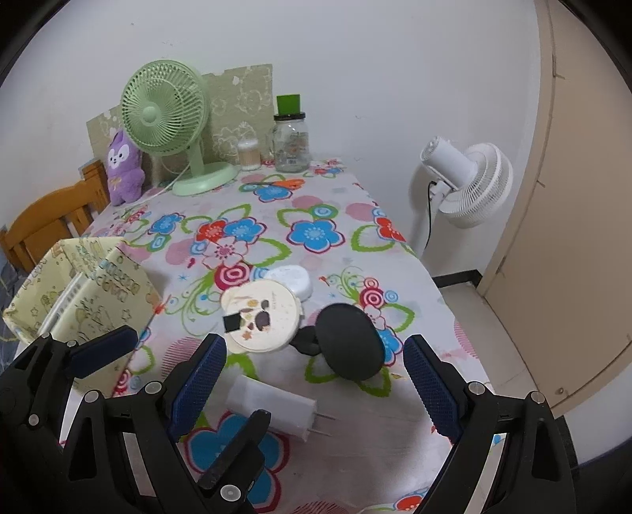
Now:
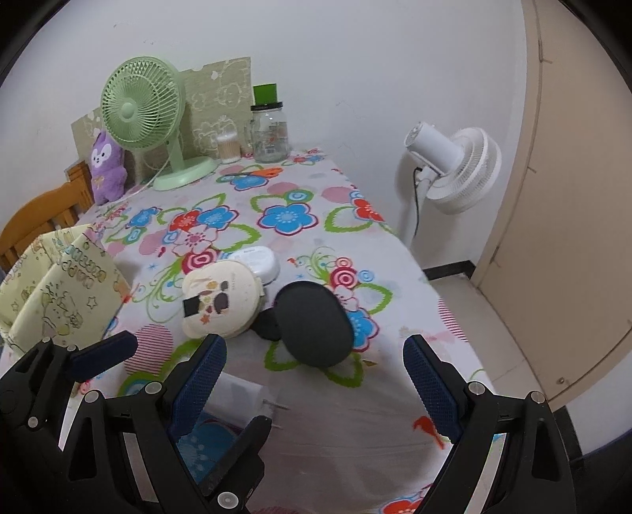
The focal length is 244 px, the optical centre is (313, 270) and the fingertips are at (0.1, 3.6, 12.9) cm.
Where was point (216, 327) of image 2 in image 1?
[258, 343]
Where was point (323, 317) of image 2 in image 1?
[357, 335]
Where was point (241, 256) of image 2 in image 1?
[277, 275]
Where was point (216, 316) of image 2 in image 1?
[258, 332]
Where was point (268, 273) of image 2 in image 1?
[303, 292]
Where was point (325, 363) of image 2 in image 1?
[360, 376]
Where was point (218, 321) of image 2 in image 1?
[260, 337]
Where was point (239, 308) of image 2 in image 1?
[281, 326]
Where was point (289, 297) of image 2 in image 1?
[327, 317]
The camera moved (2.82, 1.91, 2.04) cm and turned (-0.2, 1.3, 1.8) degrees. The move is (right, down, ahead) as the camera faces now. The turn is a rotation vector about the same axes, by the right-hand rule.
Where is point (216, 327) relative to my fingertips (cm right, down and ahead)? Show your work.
Match in image 1: (258, 343)
Lens distortion: too large to triangulate
Depth by eye: about 18.4 cm
Right of the camera: about -7.9 cm
Down from the camera: about 4.6 cm
From the fingertips = (right, down, depth) - fingertips = (-7.9, 4.6, 18.4) - (0.1, 3.6, 12.9) = (-8.0, 1.0, 5.5) cm
Between the fingers? no
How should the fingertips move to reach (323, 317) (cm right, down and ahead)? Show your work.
Match in image 1: (357, 335)
Lens distortion: too large to triangulate
Depth by eye: about 18.0 cm
Right of the camera = (x - centre x) * depth / focal length = (323 - 313) * 18.0 / 244 = 0.7 cm
Down from the camera = (y - centre y) * depth / focal length = (317 - 270) * 18.0 / 244 = 3.5 cm
From the fingertips = (right, down, depth) - fingertips = (0.7, 3.5, 18.0) - (0.1, 3.6, 12.9) = (0.6, -0.1, 5.1) cm
Between the fingers? no
